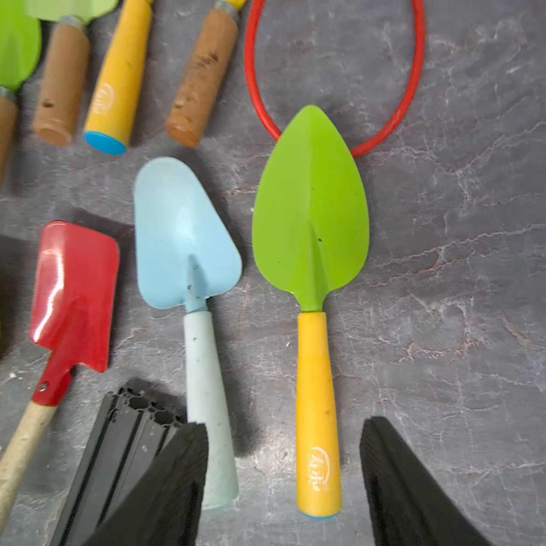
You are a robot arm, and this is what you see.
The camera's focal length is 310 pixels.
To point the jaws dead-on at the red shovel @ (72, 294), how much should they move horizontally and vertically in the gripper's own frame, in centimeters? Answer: 15.8 cm left, 3.0 cm down.
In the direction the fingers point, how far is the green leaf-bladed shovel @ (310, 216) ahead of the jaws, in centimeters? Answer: 12.5 cm.
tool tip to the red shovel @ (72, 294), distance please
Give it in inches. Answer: 8.2 in.
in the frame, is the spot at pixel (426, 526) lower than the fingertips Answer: Yes.
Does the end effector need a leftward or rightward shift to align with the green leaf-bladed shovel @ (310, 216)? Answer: Right.
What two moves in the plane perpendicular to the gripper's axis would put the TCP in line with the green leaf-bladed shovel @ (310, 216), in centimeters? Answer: 1.5 cm right, 2.8 cm up.
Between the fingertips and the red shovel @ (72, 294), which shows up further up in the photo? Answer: The red shovel @ (72, 294).
